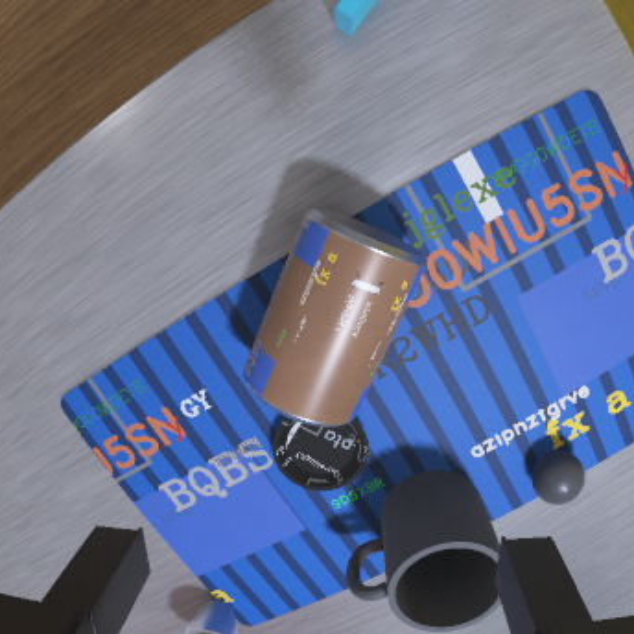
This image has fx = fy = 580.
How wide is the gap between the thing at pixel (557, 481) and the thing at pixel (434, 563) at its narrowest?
38 mm.

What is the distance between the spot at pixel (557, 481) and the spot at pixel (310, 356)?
200 mm.

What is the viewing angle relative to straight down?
16°.

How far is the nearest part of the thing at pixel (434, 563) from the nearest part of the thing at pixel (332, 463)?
31 mm.

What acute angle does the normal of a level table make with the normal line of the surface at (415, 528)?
90°.

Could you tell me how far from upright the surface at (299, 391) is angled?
84°.

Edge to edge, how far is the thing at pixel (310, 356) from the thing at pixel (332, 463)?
11 mm.

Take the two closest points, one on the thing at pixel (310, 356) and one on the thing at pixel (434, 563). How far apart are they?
80 mm.

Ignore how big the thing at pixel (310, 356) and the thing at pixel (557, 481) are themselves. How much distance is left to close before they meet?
142 mm.

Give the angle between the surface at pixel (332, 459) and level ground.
1°.

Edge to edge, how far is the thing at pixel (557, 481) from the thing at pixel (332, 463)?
120 mm.

